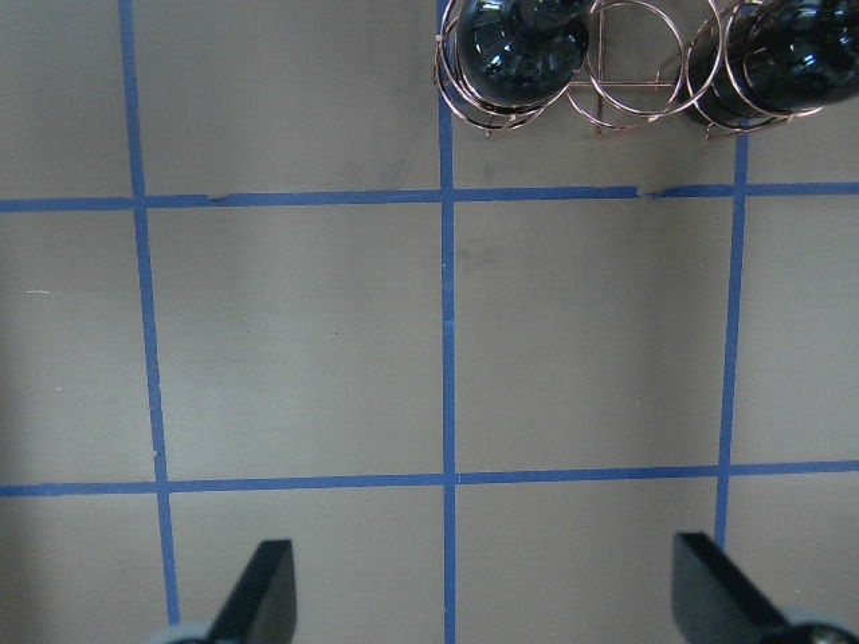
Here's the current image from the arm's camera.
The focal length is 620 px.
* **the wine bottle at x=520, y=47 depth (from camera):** 30.8 cm
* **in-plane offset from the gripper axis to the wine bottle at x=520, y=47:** right by 3.1 cm / up by 18.1 cm
